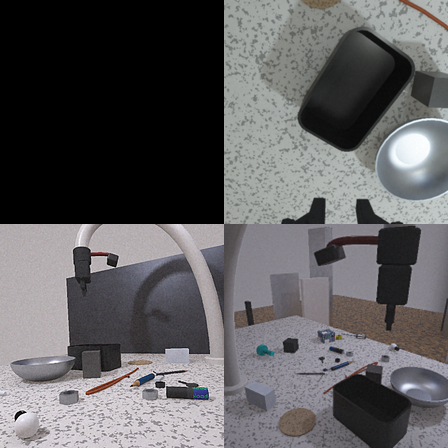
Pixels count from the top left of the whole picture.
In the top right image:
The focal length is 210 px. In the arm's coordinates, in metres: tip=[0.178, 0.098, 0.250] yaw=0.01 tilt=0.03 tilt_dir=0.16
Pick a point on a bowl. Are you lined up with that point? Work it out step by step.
Bowl: at (422, 158)
Going straight down, the gripper lands at: (330, 99)
Gap right in the picture ≈ 0.200 m
Gap up in the picture ≈ -0.127 m
Picture right, in the arm's axes = (cos(yaw), sin(yaw)) = (cos(0.01), sin(0.01)) = (1.000, 0.010)
Picture up, in the arm's axes = (-sin(yaw), cos(yaw)) = (-0.010, 1.000)
Move = gap right × picture right + gap up × picture up = 0.200 × (1.000, 0.010) + (-0.127) × (-0.010, 1.000) = (0.201, -0.125) m
Goal = tip + move = (0.178, 0.098) + (0.201, -0.125) = (0.379, -0.027) m
Distance to move = √(0.201² + (-0.125)²) = 0.237 m
Lined up (within 0.02 m)? 0.237 ≥ 0.02, so no
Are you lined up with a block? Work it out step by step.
Block: at (437, 89)
Going straight down, the gripper lands at: (330, 99)
Gap right in the picture ≈ 0.162 m
Gap up in the picture ≈ 0.039 m
Picture right, in the arm's axes = (cos(yaw), sin(yaw)) = (cos(0.01), sin(0.01)) = (1.000, 0.010)
Picture up, in the arm's axes = (-sin(yaw), cos(yaw)) = (-0.010, 1.000)
Move = gap right × picture right + gap up × picture up = 0.162 × (1.000, 0.010) + 0.039 × (-0.010, 1.000) = (0.162, 0.041) m
Goal = tip + move = (0.178, 0.098) + (0.162, 0.041) = (0.340, 0.139) m
Distance to move = √(0.162² + 0.041²) = 0.167 m
Lined up (within 0.02 m)? 0.167 ≥ 0.02, so no
